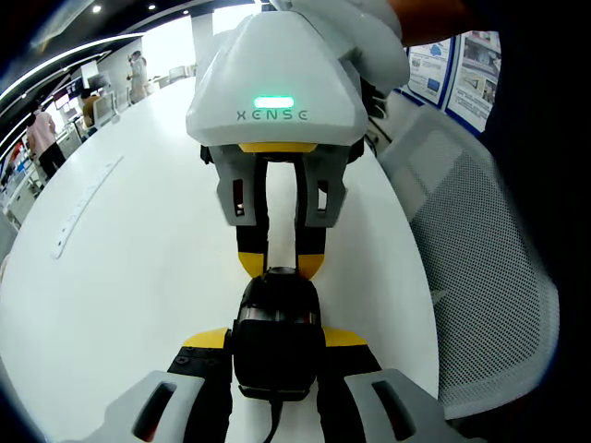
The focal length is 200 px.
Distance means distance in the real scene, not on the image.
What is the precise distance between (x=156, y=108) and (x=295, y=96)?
92.8 centimetres

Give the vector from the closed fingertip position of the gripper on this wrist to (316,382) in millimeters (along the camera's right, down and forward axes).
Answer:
(22, 65, 12)

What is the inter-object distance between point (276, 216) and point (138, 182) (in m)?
0.26

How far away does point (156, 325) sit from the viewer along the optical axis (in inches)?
5.79

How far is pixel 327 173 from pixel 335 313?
0.401ft

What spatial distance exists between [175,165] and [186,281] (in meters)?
0.23

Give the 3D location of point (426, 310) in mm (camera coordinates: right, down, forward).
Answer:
(154, 84, 162)

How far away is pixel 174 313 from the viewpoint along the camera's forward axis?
0.16 m

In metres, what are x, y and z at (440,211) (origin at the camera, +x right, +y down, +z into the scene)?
(0.237, -0.034, 0.229)

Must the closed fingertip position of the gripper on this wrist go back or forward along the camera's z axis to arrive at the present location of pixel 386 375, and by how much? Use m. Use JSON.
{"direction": "back", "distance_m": 0.066}

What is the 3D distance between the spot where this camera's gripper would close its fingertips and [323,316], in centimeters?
6.0

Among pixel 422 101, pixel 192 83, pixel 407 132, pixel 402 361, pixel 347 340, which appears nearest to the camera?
pixel 347 340

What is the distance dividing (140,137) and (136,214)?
0.36m

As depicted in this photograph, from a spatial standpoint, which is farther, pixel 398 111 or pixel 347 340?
pixel 398 111

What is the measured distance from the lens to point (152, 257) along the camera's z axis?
7.51 inches

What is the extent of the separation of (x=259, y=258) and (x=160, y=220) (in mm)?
165

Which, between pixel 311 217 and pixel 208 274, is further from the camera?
pixel 208 274

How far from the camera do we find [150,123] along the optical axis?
46.4 centimetres

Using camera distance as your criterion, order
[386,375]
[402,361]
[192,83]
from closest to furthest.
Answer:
[386,375]
[402,361]
[192,83]

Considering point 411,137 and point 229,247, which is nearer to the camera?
point 229,247

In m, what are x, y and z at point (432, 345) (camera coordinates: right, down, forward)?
(0.155, 0.118, 0.138)

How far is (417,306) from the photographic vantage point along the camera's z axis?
16.6 cm

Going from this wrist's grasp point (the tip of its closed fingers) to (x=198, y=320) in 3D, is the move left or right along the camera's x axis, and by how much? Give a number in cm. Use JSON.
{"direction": "left", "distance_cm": 8.3}

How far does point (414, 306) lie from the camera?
0.546 feet

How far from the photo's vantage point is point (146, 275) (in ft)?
0.58

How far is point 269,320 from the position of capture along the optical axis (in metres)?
0.09

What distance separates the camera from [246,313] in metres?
0.09
